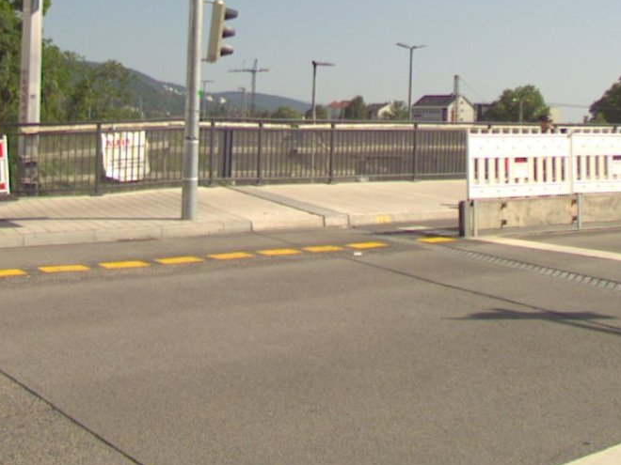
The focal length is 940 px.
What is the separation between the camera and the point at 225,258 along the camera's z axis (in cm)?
1124

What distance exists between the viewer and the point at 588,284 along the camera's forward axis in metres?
10.1

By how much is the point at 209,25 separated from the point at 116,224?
3133 millimetres

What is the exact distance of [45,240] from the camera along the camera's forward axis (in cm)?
1171

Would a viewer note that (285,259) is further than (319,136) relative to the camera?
No

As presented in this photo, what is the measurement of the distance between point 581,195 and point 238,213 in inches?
208

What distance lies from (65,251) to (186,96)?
318 cm

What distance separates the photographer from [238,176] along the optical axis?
19800 mm

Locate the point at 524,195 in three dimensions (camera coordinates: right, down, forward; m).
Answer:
(3.10, -0.56, 14.30)

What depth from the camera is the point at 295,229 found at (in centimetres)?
1414

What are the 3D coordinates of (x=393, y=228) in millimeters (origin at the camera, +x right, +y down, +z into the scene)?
(1273, -86, 15204)

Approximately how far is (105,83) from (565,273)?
60.9 ft

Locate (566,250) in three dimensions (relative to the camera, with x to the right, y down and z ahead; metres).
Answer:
(3.21, 0.19, 12.56)

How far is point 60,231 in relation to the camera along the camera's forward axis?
1245 cm

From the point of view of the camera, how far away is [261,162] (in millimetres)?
20101

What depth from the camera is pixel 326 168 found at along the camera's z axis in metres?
20.9

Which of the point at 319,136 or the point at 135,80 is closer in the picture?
the point at 319,136

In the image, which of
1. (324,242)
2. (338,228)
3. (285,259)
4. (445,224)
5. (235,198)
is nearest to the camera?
(285,259)

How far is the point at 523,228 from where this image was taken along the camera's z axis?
46.3 ft

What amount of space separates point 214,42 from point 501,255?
16.2 ft

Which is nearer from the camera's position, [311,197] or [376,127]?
[311,197]

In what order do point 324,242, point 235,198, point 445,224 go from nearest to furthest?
point 324,242
point 445,224
point 235,198

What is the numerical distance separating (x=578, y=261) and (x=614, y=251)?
1350 mm
